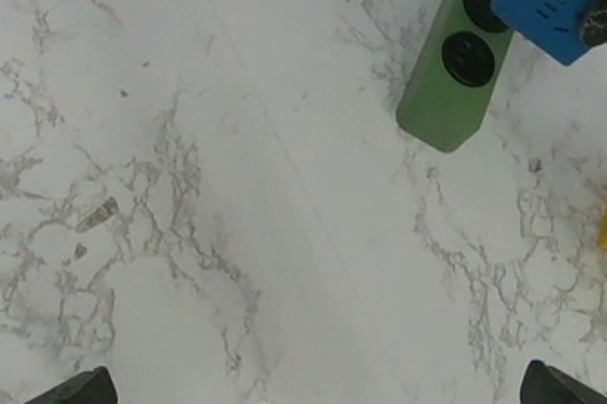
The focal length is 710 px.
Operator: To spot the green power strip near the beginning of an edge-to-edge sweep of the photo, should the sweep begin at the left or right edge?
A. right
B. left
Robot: A
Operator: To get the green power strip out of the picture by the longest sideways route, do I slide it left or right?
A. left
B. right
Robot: A
